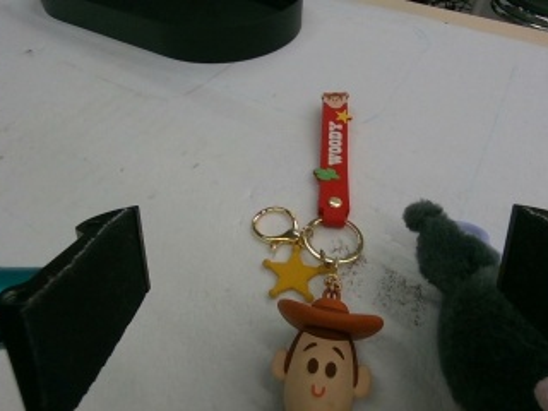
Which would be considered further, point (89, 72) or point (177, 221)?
point (89, 72)

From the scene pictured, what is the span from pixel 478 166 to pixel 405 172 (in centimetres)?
4.6

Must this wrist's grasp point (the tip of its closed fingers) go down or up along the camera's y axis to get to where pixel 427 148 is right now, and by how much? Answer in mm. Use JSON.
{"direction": "up", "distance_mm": 43}

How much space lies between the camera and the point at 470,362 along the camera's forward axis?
0.118 meters

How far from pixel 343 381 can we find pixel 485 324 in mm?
49

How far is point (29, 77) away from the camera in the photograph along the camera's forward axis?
11.74 inches

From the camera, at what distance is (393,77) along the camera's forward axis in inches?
11.38

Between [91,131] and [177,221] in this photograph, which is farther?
[91,131]

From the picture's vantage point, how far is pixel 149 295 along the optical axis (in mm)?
171

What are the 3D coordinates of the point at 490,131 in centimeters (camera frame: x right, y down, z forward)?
(14.5, -5.0, 24.5)

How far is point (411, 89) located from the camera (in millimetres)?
278

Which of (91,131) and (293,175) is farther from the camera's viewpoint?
(91,131)

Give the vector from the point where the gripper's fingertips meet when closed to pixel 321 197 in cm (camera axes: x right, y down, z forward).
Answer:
(1.4, -1.1, 8.9)

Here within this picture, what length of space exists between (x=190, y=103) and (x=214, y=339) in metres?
0.176

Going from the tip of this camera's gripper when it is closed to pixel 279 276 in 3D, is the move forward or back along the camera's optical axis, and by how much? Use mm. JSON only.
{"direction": "forward", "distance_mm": 64}

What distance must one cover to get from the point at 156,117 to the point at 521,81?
27.7 cm

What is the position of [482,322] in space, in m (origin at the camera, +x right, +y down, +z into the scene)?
(0.067, 0.038, 0.118)

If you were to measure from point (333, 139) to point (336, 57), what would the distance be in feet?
0.397

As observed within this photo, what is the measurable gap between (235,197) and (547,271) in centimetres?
15.6

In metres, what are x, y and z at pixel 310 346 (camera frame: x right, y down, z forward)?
(0.013, 0.049, 0.129)

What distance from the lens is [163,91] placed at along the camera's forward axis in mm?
282

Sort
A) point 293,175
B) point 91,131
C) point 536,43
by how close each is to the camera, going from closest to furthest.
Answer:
point 293,175, point 91,131, point 536,43

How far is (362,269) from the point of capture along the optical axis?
17.8 cm

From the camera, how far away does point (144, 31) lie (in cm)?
31.1

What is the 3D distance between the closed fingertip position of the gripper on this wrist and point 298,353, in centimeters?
4.8

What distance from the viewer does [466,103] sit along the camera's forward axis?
26.6 cm

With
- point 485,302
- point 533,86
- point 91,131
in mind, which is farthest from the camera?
point 533,86
